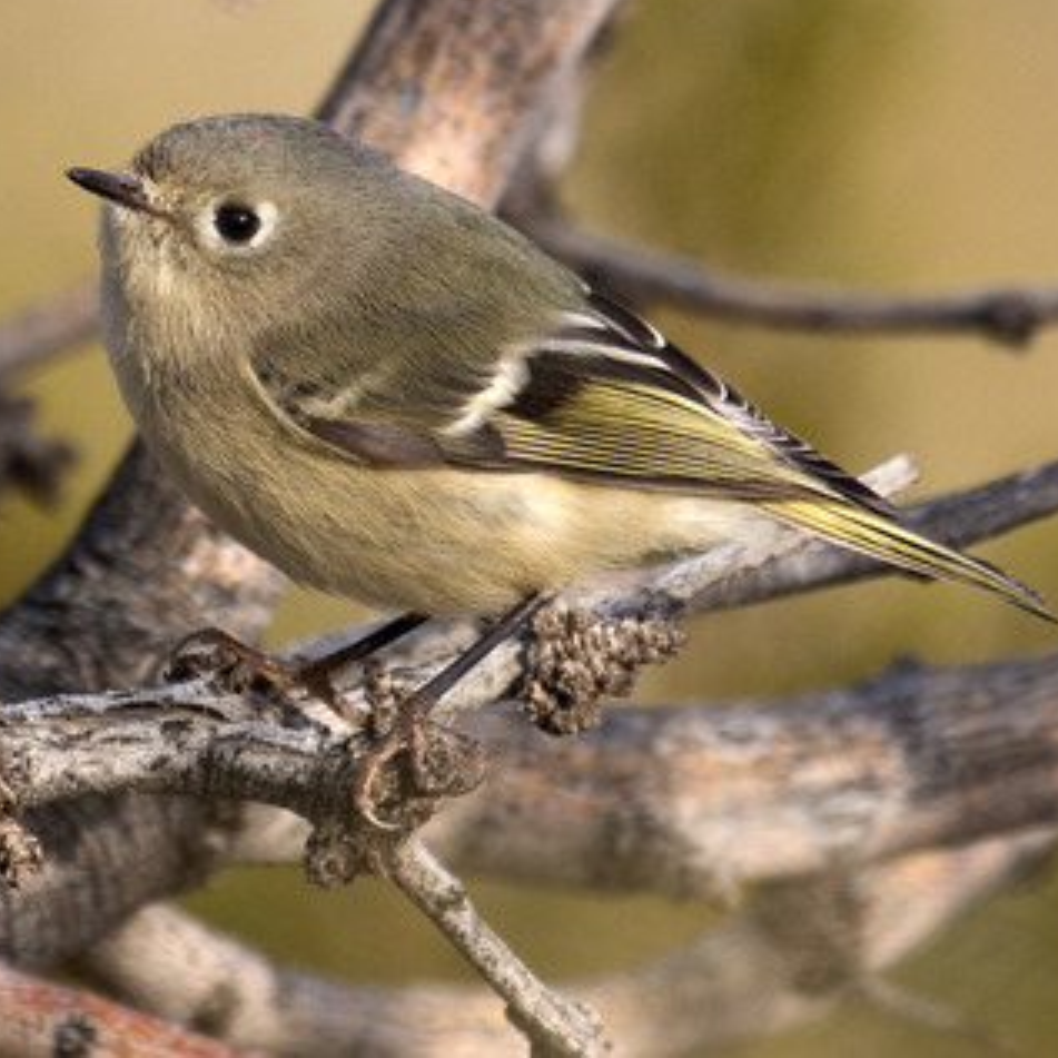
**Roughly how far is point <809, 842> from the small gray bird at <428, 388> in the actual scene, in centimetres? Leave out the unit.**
6.1

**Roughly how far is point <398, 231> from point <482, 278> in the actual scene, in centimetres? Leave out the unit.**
0.9

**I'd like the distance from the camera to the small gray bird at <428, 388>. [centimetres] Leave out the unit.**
30.5

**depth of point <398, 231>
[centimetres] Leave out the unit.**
31.7

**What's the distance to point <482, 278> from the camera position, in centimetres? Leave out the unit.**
31.5

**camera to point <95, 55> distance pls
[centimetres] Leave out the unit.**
43.9

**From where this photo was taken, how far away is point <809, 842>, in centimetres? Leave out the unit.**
32.5

